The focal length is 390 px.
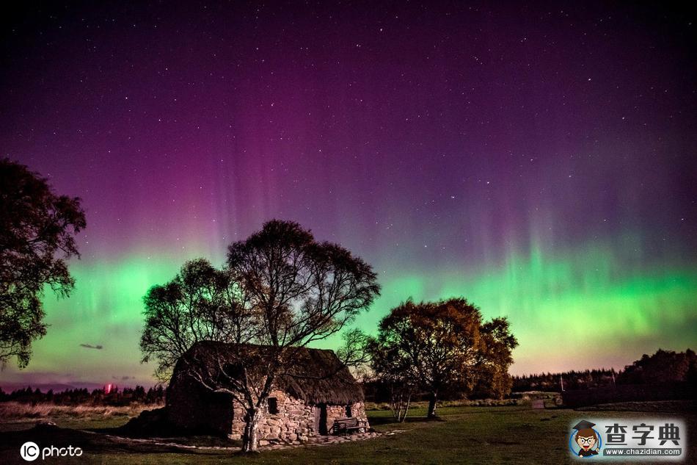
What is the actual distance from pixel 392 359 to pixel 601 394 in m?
24.1

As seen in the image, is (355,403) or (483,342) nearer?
(355,403)

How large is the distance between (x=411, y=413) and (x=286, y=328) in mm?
35236

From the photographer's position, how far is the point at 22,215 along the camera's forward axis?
17.0m

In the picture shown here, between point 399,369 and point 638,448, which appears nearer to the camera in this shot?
point 638,448

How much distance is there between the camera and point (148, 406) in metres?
51.7

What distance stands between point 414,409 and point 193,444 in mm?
43435

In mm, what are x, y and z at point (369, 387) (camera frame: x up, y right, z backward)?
(-18036, 2436, -45250)

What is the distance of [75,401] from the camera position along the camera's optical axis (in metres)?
58.4

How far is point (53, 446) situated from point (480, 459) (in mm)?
18448

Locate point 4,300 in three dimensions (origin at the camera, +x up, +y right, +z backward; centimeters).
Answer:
(-296, -1491, -1684)

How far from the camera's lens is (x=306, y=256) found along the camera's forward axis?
76.1 feet

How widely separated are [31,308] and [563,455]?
24.5 meters

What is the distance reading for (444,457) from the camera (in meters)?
17.1

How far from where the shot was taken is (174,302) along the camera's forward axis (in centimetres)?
2261

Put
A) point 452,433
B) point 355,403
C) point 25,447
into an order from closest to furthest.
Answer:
1. point 25,447
2. point 452,433
3. point 355,403

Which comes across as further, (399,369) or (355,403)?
(399,369)

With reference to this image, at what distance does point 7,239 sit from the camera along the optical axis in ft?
53.9

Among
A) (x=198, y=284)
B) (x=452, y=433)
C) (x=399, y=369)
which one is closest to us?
(x=198, y=284)

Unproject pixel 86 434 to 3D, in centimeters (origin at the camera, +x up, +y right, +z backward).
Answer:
(-1104, -1435, -2125)

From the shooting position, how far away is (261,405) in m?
21.6

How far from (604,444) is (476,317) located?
31.2 m

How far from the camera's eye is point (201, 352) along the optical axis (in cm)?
2717
